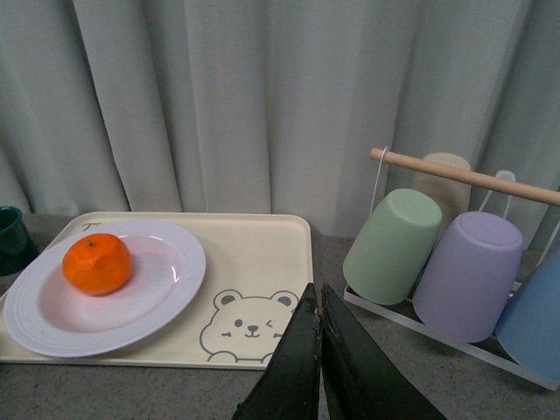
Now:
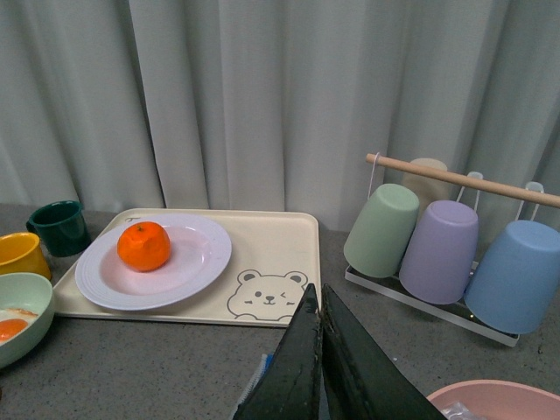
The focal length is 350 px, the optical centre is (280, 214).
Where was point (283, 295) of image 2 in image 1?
[269, 324]
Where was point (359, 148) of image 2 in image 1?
[359, 142]
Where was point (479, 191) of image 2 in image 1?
[511, 196]
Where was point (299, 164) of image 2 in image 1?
[287, 160]
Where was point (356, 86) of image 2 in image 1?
[357, 63]
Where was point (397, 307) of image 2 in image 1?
[409, 337]
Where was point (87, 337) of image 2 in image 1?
[17, 391]
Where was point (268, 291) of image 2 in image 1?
[250, 319]
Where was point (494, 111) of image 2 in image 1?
[520, 95]
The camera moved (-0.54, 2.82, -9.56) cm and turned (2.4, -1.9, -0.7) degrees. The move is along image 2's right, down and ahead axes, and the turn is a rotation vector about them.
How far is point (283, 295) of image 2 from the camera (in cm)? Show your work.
Same point in image 1: (269, 324)
Lens distortion: small
Corrected for the turn = (269, 324) rotated by (-2.4, 1.9, 0.7) degrees = (279, 340)
Shift in y = 340 - 295 = 45 px
Pixels from centre = 340 - 214 = 126 px
Depth = (focal length * move down - pixels from centre * move ahead) / shift = (350 * 2.82 - 126 * (-9.56)) / 45 = (987 - (-1204.56)) / 45 = 2191.56 / 45 = 48.7 cm
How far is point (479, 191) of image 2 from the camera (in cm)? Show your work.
Same point in image 1: (511, 196)
Lens distortion: small
Corrected for the turn = (511, 196) rotated by (-2.4, 1.9, 0.7) degrees = (528, 213)
Shift in x = 528 - 479 = 49 px
Pixels from centre = 528 - 280 = 248 px
Depth = (focal length * move right - pixels from centre * move ahead) / shift = (350 * (-0.54) - 248 * (-9.56)) / 49 = (-189 - (-2370.88)) / 49 = 2181.88 / 49 = 44.5 cm
